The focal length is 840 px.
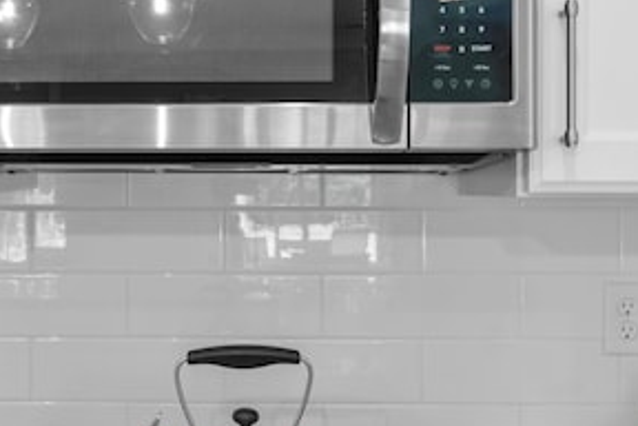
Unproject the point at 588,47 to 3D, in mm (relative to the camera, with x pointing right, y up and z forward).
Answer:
(355, 221, 1191)

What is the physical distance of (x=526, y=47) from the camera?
1.15 metres

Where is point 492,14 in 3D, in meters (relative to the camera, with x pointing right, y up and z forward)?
(0.22, 0.26, 1.14)

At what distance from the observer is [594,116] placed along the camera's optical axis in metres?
1.19

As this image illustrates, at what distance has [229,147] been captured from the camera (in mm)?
1098

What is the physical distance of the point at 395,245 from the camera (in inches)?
58.6

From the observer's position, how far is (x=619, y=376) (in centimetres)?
153

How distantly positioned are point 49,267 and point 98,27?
51cm

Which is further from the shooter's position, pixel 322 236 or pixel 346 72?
pixel 322 236

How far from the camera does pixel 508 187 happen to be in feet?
4.31

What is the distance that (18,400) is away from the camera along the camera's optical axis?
55.7 inches

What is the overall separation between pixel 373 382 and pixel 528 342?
0.28 metres

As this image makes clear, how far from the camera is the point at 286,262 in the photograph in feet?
4.82

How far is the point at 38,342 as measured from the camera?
1.42 metres

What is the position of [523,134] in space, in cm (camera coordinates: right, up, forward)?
(26, 10, 115)

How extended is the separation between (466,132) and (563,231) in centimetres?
47

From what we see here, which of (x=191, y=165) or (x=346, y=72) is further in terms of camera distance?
(x=191, y=165)

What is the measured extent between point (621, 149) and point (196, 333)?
73 cm

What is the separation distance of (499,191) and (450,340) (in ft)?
0.96

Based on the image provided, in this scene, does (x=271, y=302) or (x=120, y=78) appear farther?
(x=271, y=302)

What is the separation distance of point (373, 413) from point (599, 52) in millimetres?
690
